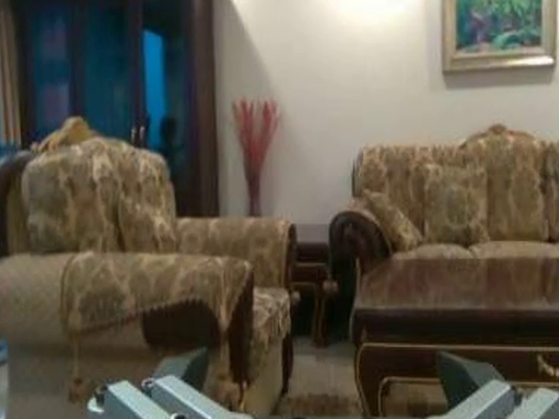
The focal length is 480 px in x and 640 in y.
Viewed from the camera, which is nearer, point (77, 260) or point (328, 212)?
point (77, 260)

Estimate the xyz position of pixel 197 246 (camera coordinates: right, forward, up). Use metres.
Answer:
(-0.407, 2.406, -0.135)

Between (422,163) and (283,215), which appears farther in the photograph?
(283,215)

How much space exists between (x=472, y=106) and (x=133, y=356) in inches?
110.11

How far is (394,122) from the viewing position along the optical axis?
3.56m

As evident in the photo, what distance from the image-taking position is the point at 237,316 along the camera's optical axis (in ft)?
5.28

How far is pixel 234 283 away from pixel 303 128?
230.0 centimetres

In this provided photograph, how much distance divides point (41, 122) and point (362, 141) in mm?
2568

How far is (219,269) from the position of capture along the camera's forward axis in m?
1.52

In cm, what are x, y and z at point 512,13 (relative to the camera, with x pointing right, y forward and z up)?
(168.8, 332.6, 106.4)

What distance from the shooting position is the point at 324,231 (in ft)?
10.65

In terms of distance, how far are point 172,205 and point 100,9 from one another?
6.026 feet

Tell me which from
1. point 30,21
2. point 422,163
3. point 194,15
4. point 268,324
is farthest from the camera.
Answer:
point 30,21

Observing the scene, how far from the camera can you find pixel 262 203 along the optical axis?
3823 mm

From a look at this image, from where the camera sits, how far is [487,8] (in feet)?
11.03

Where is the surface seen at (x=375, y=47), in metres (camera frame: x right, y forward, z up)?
(0.738, 3.567, 0.929)

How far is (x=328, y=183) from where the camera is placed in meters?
3.70

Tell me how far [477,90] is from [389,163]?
0.82 m

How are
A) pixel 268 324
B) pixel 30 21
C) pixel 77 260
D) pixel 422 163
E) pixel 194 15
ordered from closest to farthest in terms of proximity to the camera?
pixel 77 260
pixel 268 324
pixel 422 163
pixel 194 15
pixel 30 21

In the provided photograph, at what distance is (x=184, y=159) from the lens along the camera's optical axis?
3.61m

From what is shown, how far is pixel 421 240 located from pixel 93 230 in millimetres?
1963

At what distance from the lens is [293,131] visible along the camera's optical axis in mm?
3738

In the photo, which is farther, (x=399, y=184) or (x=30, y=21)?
(x=30, y=21)
